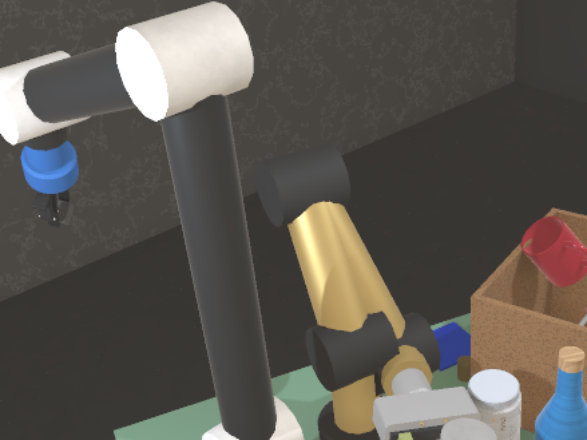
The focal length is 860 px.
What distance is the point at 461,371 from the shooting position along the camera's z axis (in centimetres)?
140.5

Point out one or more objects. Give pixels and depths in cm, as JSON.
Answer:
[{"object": "jar", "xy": [499, 412], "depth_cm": 116.9}, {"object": "mug", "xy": [560, 256], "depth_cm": 130.6}]

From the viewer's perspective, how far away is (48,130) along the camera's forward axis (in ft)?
3.810

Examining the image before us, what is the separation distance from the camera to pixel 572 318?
4.952ft

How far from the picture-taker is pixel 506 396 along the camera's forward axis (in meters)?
1.169

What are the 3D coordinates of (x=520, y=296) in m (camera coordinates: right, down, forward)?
(0.372, 0.124, 1.388)

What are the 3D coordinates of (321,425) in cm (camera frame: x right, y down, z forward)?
(4.3, 31.6, 131.5)

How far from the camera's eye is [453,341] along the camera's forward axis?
150.4 cm

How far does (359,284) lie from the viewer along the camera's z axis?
123.6 cm

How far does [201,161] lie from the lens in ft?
3.032

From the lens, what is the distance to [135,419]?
2826 mm
